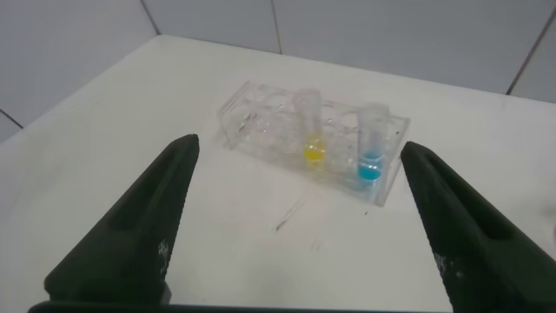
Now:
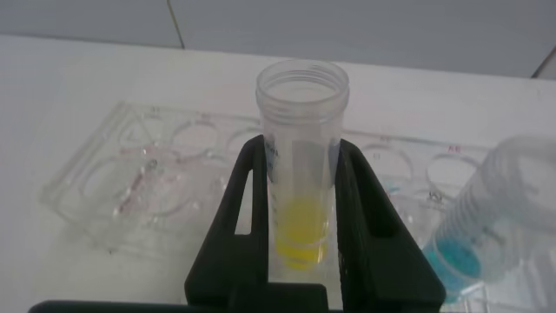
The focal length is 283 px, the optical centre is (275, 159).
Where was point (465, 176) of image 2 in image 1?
hidden
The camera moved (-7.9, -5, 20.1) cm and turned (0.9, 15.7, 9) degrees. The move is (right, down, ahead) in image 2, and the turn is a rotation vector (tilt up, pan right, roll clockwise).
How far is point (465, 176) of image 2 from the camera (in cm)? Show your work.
Match in image 1: hidden, so can't triangulate
Depth by eye ~ 22.5 cm
